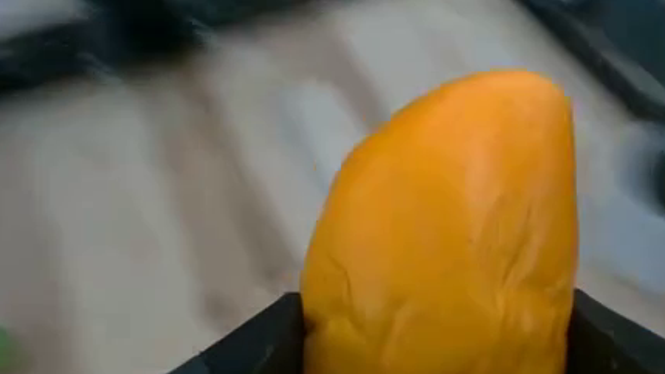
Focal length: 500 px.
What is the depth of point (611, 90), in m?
0.474
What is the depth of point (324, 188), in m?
0.427
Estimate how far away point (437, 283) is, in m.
0.089
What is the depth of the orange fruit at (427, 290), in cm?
9.4
